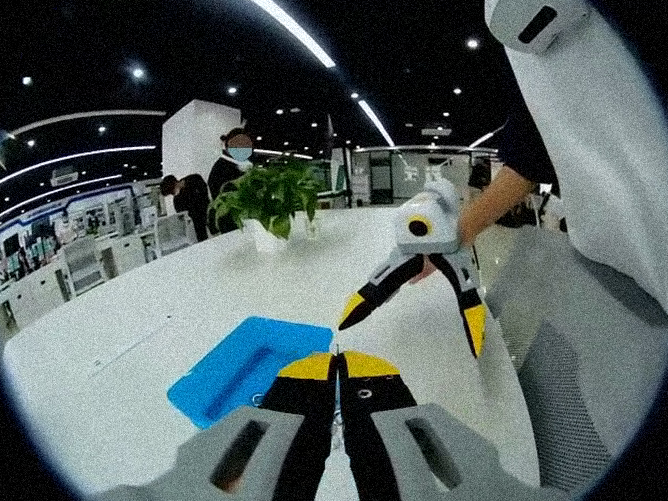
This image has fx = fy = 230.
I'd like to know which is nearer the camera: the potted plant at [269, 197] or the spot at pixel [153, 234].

the potted plant at [269, 197]

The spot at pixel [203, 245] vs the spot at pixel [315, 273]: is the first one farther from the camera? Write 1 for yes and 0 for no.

1

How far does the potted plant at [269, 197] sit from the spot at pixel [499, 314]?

~66.1 cm

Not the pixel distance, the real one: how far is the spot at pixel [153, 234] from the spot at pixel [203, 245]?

~179.6 cm

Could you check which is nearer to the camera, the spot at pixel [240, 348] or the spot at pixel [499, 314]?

the spot at pixel [240, 348]

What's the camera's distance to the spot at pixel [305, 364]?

~9.7 cm

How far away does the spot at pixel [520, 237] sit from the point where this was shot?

~30.9 cm

